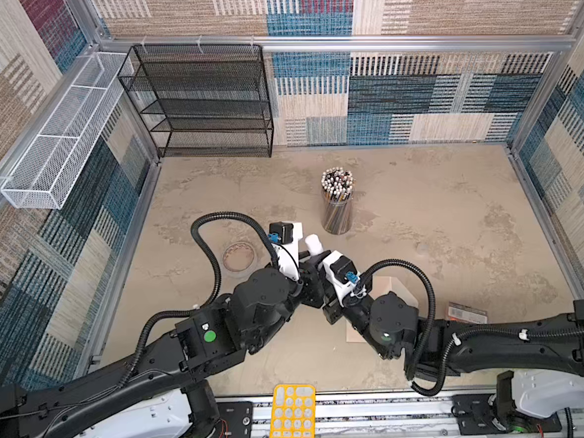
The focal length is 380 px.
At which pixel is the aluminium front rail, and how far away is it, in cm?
(381, 426), 74.9 cm
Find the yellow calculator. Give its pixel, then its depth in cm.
(293, 412), 74.8 cm
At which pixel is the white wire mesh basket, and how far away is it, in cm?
(42, 178), 71.3 cm
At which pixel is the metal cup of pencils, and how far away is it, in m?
(336, 182), 0.892 m
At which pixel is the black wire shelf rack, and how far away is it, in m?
(193, 101), 1.115 m
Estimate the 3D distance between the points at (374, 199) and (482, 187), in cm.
32.6
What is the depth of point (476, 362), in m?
0.538
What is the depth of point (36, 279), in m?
0.754
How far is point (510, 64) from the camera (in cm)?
104.1
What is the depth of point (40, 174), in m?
0.715
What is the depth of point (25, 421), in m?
0.420
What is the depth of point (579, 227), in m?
0.976
